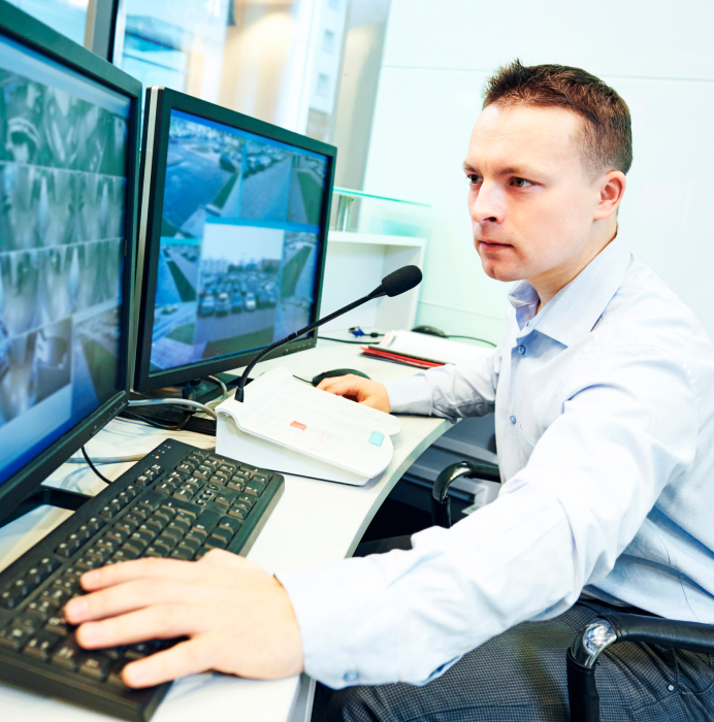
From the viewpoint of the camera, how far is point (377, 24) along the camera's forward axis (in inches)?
93.3

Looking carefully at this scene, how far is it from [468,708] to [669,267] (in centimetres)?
175

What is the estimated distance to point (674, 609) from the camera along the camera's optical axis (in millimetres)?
799

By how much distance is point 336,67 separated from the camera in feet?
8.21

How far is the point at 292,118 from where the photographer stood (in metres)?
2.66

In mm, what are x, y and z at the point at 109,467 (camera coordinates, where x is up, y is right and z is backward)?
(-135, -313, -762)

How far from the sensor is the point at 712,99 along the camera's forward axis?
187 centimetres

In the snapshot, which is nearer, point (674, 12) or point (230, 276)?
point (230, 276)

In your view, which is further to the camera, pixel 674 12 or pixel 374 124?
pixel 374 124

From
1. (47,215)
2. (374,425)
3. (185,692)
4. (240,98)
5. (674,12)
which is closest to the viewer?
(185,692)

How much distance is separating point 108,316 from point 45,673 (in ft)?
1.42

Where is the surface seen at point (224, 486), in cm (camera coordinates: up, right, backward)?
(-14, -15, -67)

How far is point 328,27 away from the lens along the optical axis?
2.54 m

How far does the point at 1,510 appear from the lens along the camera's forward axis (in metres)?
0.47

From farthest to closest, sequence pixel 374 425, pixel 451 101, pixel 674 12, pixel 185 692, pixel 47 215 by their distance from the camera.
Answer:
pixel 451 101
pixel 674 12
pixel 374 425
pixel 47 215
pixel 185 692

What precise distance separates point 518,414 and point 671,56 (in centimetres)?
155

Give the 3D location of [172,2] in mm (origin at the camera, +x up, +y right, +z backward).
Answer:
(1253, -643, -2100)

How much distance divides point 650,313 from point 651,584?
0.37m

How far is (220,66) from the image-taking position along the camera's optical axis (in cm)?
254

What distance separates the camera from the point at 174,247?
2.91ft

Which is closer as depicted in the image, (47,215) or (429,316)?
(47,215)

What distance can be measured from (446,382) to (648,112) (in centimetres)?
132

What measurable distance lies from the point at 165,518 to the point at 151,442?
1.05 ft
